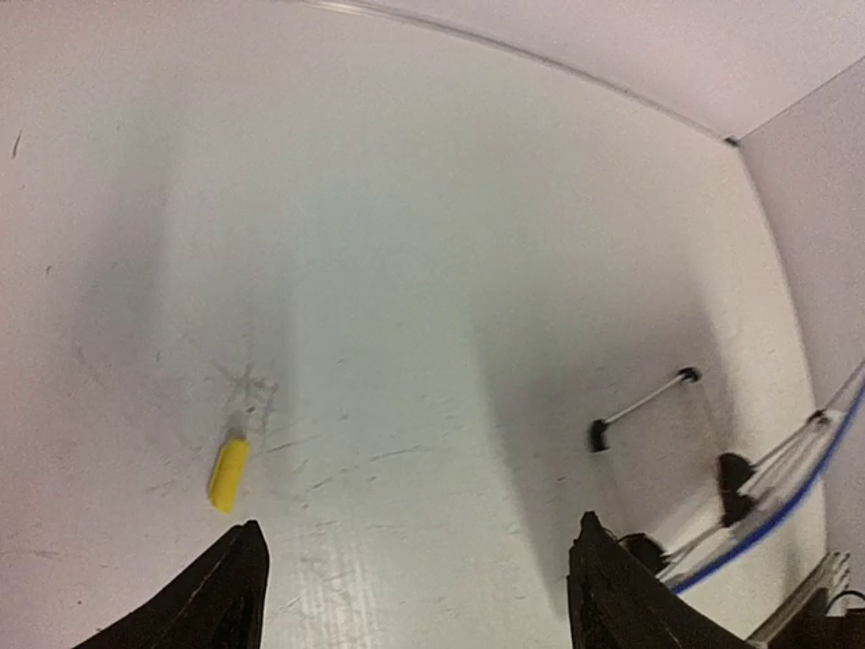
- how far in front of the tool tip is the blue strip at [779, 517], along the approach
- approximately 26 mm
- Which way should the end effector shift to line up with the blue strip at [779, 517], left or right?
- right
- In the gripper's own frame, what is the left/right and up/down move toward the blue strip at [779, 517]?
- 146 mm right / 45 mm down
